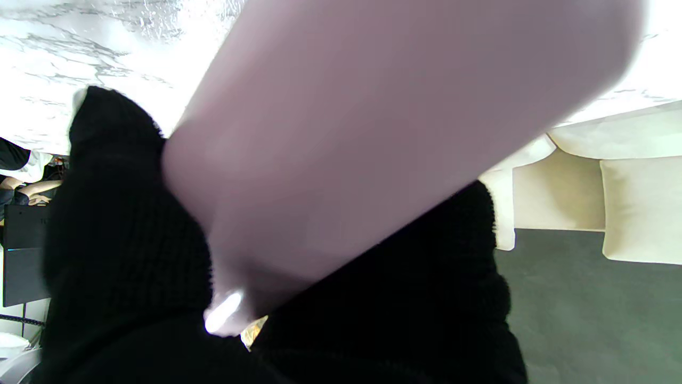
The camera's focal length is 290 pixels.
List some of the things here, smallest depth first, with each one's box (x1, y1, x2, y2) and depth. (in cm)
1. beige cushion: [549, 101, 682, 159], 37.9 cm
2. beige cushion: [601, 156, 682, 264], 39.5 cm
3. beige sofa: [480, 102, 682, 264], 41.5 cm
4. beige cushion: [513, 150, 605, 231], 47.4 cm
5. beige cushion: [479, 169, 515, 251], 54.8 cm

